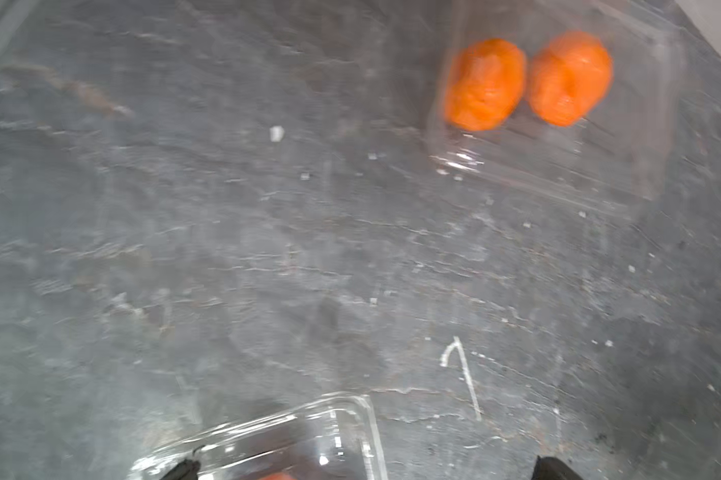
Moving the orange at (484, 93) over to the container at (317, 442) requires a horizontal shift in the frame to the left.
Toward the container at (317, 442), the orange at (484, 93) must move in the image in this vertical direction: down.
